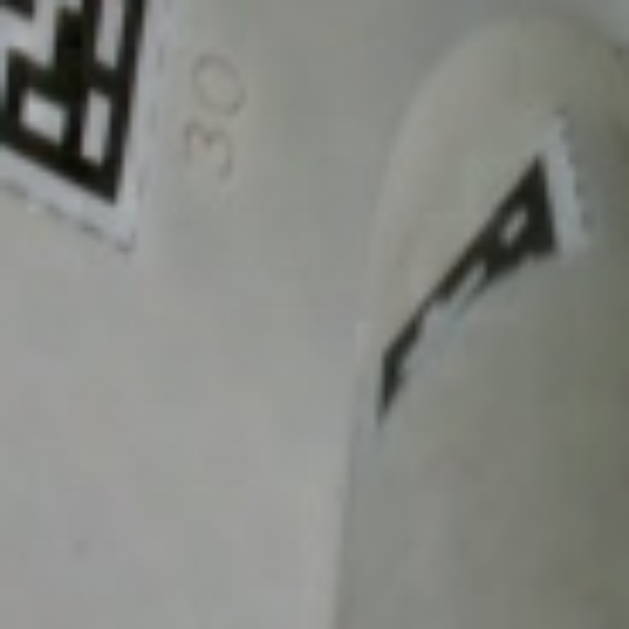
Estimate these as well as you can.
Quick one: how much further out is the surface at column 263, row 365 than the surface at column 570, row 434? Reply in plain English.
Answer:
Subtracting the depth of the surface at column 570, row 434 from that of the surface at column 263, row 365 gives 78 millimetres.
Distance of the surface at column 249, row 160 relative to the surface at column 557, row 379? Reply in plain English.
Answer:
The distance from the surface at column 557, row 379 to the surface at column 249, row 160 is 74 millimetres.
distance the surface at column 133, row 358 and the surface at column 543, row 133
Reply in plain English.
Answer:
The distance of the surface at column 133, row 358 from the surface at column 543, row 133 is about 62 millimetres.
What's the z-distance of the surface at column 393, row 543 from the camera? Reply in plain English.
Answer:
Relative to the camera, the surface at column 393, row 543 sits at a depth of 75 millimetres.
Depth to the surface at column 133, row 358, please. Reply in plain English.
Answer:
Relative to the camera, the surface at column 133, row 358 sits at a depth of 147 millimetres.
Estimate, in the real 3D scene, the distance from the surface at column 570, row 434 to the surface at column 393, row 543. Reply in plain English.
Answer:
The real-world distance between the surface at column 570, row 434 and the surface at column 393, row 543 is approximately 14 millimetres.
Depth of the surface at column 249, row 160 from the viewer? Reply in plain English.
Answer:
The scene depth at the surface at column 249, row 160 is 140 millimetres.
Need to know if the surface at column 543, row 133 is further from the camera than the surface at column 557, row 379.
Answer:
yes
